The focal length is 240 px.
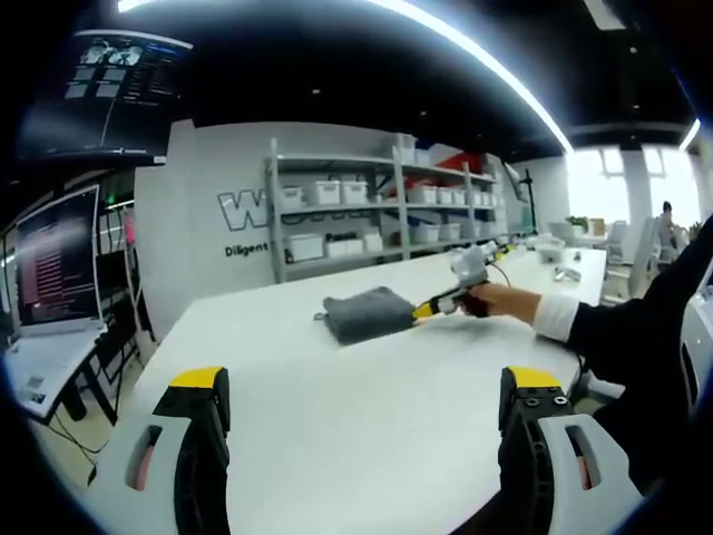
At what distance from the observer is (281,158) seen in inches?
80.93

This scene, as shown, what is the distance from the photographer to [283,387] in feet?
1.048

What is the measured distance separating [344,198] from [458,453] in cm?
244.3

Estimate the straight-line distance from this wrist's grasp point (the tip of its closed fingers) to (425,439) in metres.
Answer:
0.173

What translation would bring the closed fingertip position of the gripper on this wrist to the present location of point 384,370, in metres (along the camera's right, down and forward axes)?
(0.041, 0.117, 0.231)

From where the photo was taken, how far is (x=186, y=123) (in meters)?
1.793

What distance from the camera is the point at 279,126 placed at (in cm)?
256.2

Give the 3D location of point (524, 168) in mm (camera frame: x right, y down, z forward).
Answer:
(4280, -2562, 4724)

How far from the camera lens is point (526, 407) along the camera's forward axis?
2.47 inches

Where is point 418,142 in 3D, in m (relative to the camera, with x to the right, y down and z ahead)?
(1.029, -2.228, 3.736)

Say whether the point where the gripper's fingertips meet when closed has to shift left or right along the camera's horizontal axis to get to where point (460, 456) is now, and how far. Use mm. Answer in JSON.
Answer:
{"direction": "right", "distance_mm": 103}

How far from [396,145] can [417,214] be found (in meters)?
1.284

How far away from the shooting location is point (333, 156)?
2.330m

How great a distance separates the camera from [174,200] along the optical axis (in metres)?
1.865

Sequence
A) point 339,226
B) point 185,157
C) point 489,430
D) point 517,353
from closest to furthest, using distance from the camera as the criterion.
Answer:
point 489,430
point 517,353
point 185,157
point 339,226

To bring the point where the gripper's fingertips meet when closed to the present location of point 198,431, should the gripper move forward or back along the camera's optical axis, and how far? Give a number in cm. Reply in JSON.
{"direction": "back", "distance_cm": 6.9}

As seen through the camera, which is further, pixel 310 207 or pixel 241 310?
pixel 310 207

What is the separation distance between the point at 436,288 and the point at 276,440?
0.711 meters

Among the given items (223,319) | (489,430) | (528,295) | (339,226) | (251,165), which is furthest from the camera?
(339,226)

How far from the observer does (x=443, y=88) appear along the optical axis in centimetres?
232.8

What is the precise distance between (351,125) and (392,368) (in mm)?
3528

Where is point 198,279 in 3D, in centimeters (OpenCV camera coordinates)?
(-182.7, 14.1, 221.8)

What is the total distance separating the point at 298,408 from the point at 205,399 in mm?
235

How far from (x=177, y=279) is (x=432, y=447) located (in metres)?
2.684

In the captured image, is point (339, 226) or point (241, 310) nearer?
point (241, 310)

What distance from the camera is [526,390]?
7.2 cm

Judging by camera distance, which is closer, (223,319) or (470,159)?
(223,319)
